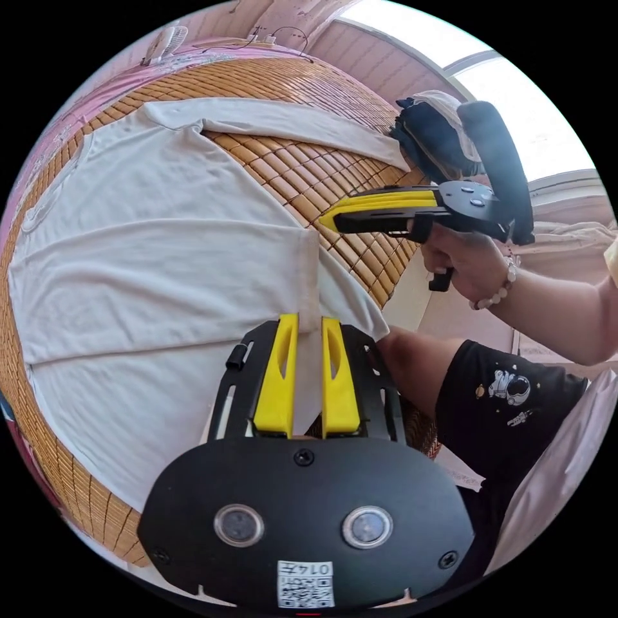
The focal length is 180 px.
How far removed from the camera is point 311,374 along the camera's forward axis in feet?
0.68

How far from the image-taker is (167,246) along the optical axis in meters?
0.15

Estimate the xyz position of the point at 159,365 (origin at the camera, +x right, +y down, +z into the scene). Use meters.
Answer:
(-0.156, 0.052, 0.142)

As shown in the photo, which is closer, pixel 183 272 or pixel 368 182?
pixel 183 272

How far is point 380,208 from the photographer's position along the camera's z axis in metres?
0.13

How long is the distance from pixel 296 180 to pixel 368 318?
0.22 m

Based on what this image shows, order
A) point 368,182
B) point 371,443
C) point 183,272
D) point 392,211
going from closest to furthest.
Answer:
1. point 371,443
2. point 392,211
3. point 183,272
4. point 368,182

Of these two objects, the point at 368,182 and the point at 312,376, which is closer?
the point at 312,376

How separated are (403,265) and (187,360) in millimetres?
342

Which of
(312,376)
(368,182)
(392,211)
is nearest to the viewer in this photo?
(392,211)

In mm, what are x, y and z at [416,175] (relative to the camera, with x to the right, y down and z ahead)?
(277, -369, 345)

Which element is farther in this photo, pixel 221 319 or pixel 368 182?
pixel 368 182

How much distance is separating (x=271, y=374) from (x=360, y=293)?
182 mm

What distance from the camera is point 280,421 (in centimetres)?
6.1

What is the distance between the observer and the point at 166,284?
5.77 inches

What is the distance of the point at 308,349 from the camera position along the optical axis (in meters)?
0.21

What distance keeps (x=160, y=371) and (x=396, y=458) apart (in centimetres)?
20.7

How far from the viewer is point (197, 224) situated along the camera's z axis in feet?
0.52

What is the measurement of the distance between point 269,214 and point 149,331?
18.4 cm

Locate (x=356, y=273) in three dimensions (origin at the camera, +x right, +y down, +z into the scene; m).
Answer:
(0.062, -0.057, 0.240)

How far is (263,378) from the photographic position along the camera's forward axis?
0.08 meters

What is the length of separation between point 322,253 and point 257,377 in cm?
17.6

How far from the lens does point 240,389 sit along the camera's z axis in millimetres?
71
